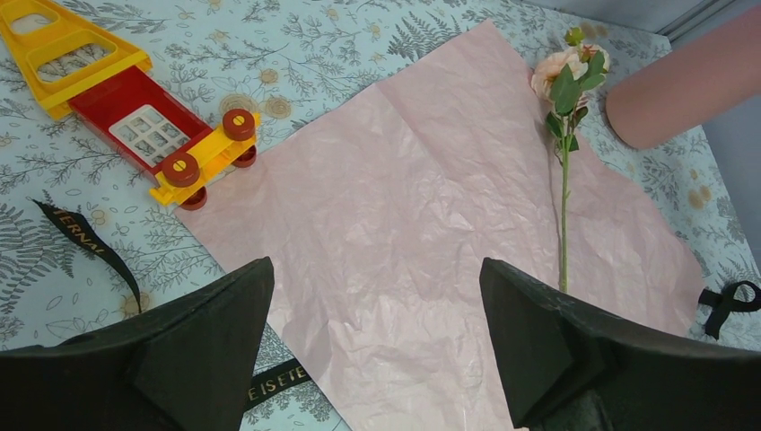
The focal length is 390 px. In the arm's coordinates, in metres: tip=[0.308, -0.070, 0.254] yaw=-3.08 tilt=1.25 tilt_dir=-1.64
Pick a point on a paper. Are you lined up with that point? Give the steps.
Paper: at (400, 192)
Spot straight below the gripper: (284, 320)
Error right in the picture: about 0.117 m
Error up in the picture: about 0.147 m
Picture right, in the arm's axes = (cos(yaw), sin(yaw)) = (cos(-3.08), sin(-3.08)) = (-0.998, -0.062)
Picture up, in the arm's axes = (-sin(yaw), cos(yaw)) = (0.062, -0.998)
Move = error right * picture right + error up * picture up = 0.117 * (-0.998, -0.062) + 0.147 * (0.062, -0.998) = (-0.108, -0.154) m
Target = tip + move = (0.308, -0.070) + (-0.108, -0.154) = (0.200, -0.224) m
Length of the move = sqrt((-0.108)^2 + (-0.154)^2) = 0.188 m
Lined up (within 0.02 m)? 0.188 >= 0.02, so no
